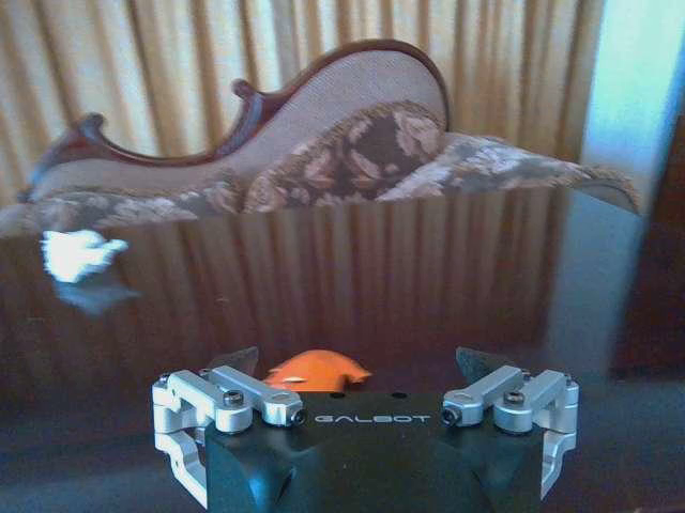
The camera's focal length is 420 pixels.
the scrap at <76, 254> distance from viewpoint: 39.5 centimetres
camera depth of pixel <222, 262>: 40.6 centimetres
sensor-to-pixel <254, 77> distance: 203.1 centimetres
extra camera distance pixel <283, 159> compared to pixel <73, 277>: 109.2 centimetres
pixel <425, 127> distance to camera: 144.5 centimetres
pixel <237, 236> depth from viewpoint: 46.7 centimetres
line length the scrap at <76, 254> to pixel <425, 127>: 126.9 centimetres
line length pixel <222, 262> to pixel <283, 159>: 113.7 centimetres
